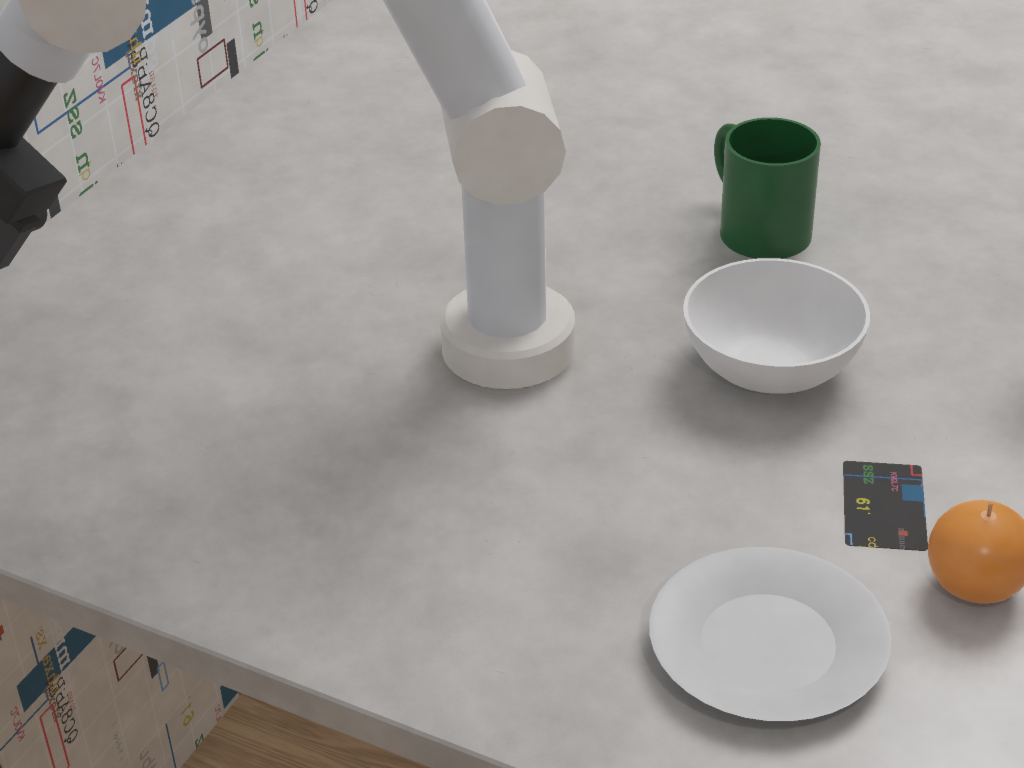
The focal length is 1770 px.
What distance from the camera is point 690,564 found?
44.88 inches

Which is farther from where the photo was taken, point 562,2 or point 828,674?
point 562,2

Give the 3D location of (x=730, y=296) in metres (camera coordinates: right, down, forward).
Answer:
(0.166, -0.067, 1.348)

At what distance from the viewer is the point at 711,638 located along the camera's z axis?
1.103 m

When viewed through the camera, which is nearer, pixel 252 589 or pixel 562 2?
pixel 252 589

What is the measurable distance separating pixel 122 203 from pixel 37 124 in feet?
0.341

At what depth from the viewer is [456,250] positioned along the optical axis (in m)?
1.459

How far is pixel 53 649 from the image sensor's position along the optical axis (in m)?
1.688

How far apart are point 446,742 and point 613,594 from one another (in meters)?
0.159

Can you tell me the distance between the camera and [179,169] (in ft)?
5.155

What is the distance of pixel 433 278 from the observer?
4.684 feet

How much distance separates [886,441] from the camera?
125.4 centimetres

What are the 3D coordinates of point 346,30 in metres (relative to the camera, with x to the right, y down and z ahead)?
(-0.166, -0.354, 1.775)

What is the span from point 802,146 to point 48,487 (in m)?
0.651

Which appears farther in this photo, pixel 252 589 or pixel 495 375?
pixel 495 375

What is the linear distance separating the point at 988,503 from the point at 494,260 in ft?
1.254

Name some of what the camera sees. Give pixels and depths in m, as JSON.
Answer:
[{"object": "mug", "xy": [767, 192], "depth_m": 1.398}, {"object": "bowl", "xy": [775, 323], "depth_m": 1.352}]

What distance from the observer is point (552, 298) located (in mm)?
1341
